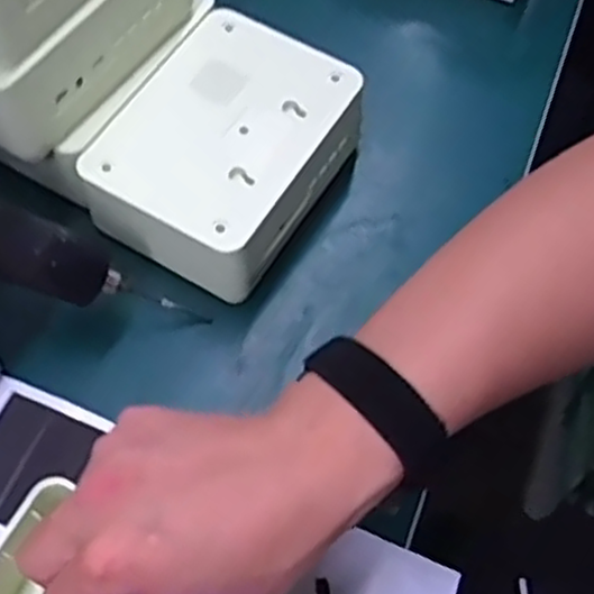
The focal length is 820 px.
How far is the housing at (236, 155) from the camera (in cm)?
46.6
